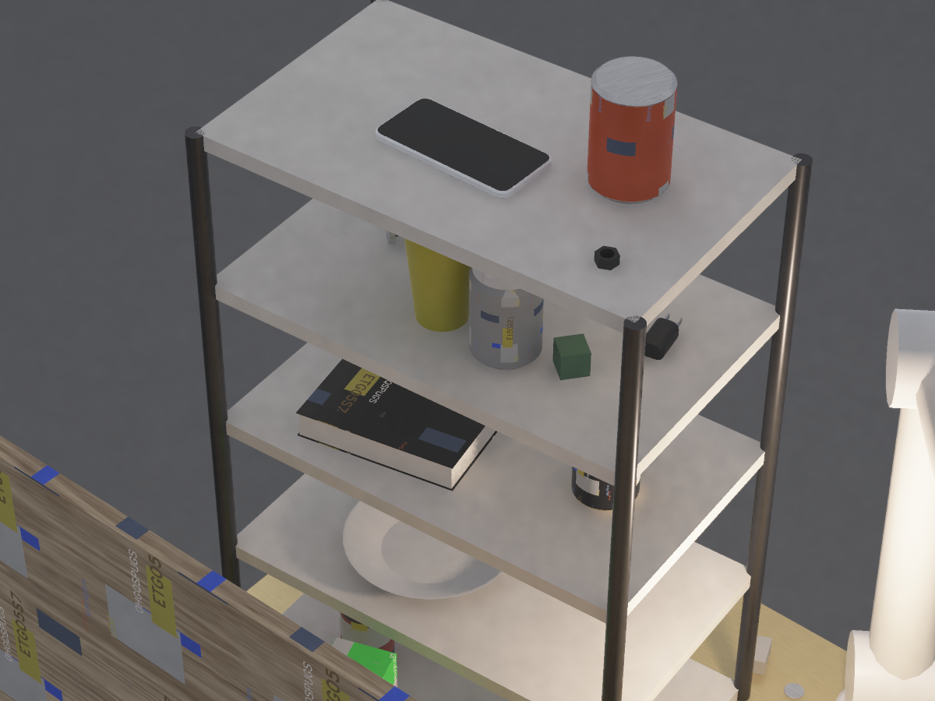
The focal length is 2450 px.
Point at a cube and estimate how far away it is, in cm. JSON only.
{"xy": [572, 357], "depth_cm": 221.7}
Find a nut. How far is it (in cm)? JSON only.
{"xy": [607, 258], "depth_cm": 207.2}
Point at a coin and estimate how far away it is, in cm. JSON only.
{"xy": [794, 691], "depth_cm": 266.1}
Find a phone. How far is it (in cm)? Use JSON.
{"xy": [463, 148], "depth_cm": 219.6}
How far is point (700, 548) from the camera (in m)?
2.561
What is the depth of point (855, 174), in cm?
467.6
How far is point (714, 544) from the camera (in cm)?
390.9
